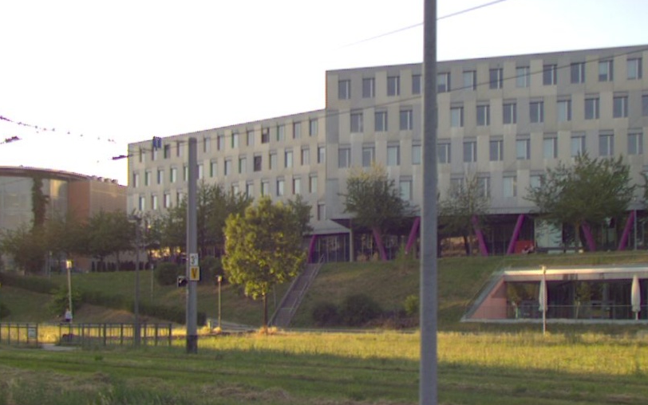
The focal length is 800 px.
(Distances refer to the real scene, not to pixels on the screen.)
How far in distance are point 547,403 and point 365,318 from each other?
176 ft

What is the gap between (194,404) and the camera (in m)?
10.3

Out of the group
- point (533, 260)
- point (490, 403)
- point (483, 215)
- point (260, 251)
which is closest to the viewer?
point (490, 403)

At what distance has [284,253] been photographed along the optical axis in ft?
171

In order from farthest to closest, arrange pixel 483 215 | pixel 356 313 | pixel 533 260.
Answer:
pixel 483 215 > pixel 533 260 > pixel 356 313

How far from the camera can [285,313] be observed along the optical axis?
70.5m

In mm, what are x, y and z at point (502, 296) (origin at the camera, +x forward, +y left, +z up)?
(66742, -14939, -7712)

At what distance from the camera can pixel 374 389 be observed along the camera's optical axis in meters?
11.5

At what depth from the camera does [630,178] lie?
266ft

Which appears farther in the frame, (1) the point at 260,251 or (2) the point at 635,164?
(2) the point at 635,164

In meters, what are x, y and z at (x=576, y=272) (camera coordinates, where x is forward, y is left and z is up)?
(63.84, -20.05, -5.52)

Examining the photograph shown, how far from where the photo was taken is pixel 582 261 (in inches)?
2596

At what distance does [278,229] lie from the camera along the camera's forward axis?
174 ft

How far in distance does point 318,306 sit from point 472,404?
5690 centimetres

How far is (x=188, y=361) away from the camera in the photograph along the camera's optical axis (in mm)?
19485

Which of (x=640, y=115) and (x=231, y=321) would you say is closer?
(x=231, y=321)

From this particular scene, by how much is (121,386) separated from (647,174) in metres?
76.9

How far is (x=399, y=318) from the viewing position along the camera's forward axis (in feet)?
205

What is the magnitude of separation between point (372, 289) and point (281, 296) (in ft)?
30.9

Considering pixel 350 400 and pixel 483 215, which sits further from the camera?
pixel 483 215

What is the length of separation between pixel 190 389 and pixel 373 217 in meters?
69.2

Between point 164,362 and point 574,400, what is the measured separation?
11816 millimetres

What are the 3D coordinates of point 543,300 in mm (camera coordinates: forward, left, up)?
(61098, -16740, -7416)
